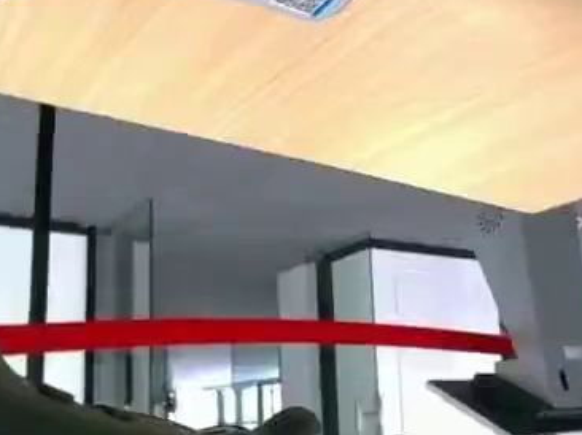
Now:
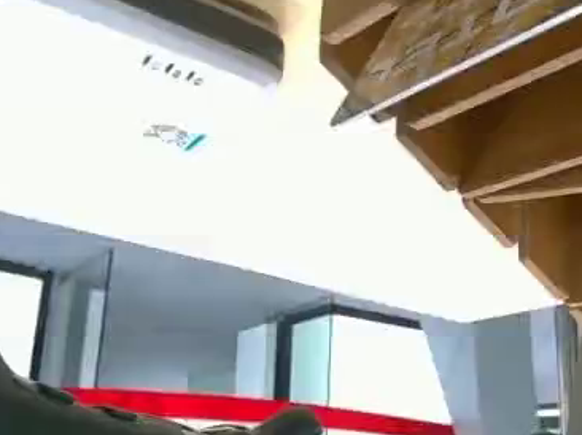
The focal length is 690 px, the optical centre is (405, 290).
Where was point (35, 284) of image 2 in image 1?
[80, 240]
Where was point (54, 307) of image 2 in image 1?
[101, 260]
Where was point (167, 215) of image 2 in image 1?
[267, 108]
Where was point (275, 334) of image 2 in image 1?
[315, 271]
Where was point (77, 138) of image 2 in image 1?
[196, 25]
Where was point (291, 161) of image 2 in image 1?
[395, 32]
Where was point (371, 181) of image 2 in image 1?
[468, 50]
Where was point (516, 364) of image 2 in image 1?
[568, 270]
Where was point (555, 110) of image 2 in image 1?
out of view
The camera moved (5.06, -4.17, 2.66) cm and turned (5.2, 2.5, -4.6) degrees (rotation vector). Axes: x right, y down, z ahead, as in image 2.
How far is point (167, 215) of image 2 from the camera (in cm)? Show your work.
Match in image 1: (267, 108)
Lens distortion: small
Corrected for the turn = (267, 108) rotated by (-5.2, -2.5, 4.6) degrees = (251, 161)
Shift in x = 251 - 167 = 84 px
Pixels from centre = 251 - 405 = -154 px
Depth = (focal length * move right - pixels from centre * move ahead) / shift = (690 * 5.06 - (-154) * 2.66) / 84 = (3491.4 - (-409.64)) / 84 = 3901.04 / 84 = 46.4 cm
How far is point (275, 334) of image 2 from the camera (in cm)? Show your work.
Match in image 1: (315, 271)
Lens distortion: small
Corrected for the turn = (315, 271) rotated by (-5.2, -2.5, 4.6) degrees = (283, 325)
Shift in y = 325 - 334 = -9 px, too small to triangulate
Depth ≈ 384.7 cm
